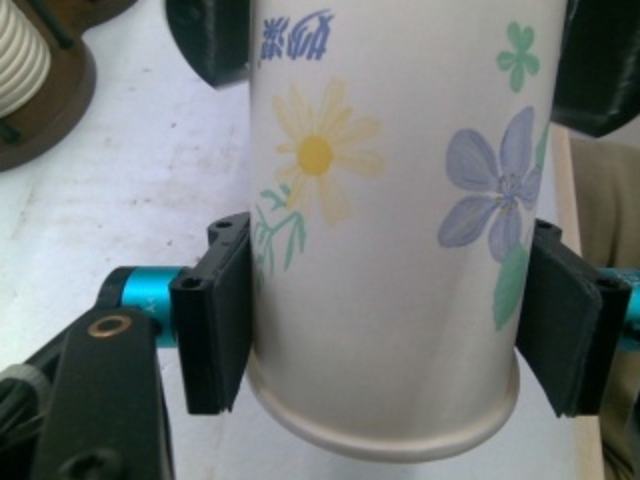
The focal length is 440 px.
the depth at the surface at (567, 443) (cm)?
16.4 cm
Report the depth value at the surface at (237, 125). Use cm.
23.4 cm
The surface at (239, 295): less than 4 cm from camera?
no
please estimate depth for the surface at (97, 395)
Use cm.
5.1 cm
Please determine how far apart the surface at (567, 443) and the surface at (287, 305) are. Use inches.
6.1 in
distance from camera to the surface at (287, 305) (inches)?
2.7 in
